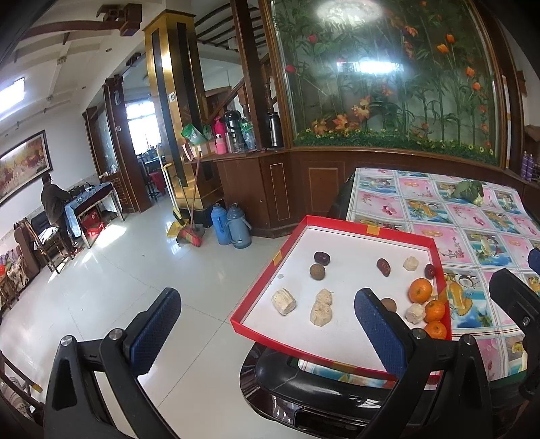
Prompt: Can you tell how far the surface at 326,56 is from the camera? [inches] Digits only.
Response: 41.1

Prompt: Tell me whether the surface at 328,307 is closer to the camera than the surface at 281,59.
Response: yes

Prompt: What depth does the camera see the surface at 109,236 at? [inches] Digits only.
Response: 98.7

